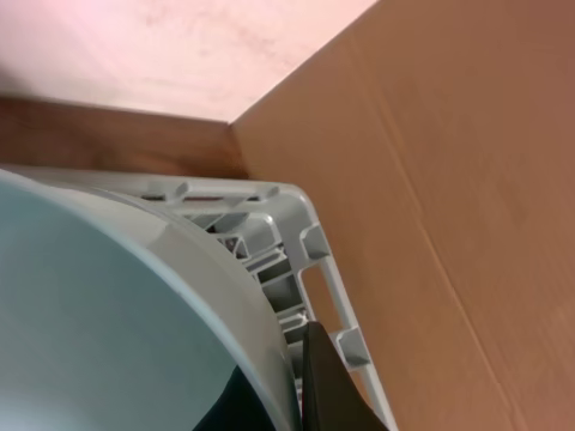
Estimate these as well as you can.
What depth would a depth sensor at the camera report for the small light-blue bowl at <48, 313>? A rough figure will do.
Answer: 5 in
Quick one: depth of pixel <407, 412>? A rough figure will do.
Answer: 15 in
Compare pixel <441, 347> with pixel <340, 253>: which one is closer to the camera?
Answer: pixel <441, 347>
I'd like to know the distance between pixel <441, 347> and the small light-blue bowl at <48, 313>. A rough figure will do.
Answer: 13 in
So how far away from us is pixel <164, 170> in this picture? A rough figure will do.
Answer: 15 in
In this picture, how far from the camera is pixel <431, 278>? A rough figure will do.
Answer: 14 in
distance from camera to pixel <398, 333>? A rough figure will do.
Answer: 15 in
